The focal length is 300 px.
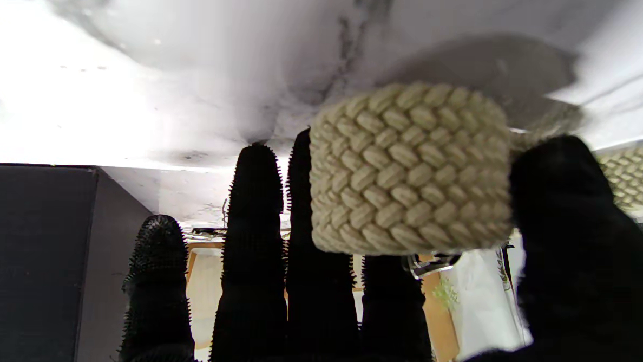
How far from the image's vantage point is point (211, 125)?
10.3 centimetres

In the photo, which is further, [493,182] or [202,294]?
[202,294]

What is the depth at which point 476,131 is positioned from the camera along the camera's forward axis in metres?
0.063

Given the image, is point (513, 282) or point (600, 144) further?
point (513, 282)

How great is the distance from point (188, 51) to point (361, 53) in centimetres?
4.1

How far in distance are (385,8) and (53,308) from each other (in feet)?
0.514

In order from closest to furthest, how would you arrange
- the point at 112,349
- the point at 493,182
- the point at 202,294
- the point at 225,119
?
the point at 493,182
the point at 225,119
the point at 112,349
the point at 202,294

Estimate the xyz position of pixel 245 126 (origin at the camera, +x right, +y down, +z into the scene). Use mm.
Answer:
(-27, -19, 105)

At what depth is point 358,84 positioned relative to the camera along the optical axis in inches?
3.41

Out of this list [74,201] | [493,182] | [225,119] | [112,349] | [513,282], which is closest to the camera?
[493,182]

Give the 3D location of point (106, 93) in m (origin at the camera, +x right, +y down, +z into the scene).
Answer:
(-0.060, -0.024, 0.081)

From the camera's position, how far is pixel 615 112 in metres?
0.116

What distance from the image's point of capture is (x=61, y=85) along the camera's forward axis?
76 millimetres

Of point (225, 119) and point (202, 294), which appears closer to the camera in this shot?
point (225, 119)

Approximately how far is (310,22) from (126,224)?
16.8 cm

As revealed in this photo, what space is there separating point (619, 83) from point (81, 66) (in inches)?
6.08

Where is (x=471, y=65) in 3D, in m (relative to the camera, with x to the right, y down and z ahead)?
(0.040, -0.031, 0.082)

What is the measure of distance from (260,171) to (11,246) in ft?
0.366

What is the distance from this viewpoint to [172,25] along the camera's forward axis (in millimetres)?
61

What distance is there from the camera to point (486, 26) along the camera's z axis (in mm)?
69

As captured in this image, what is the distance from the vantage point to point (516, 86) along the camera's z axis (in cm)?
9.4

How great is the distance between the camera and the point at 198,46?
0.068 metres

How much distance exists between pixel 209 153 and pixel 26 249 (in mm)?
84
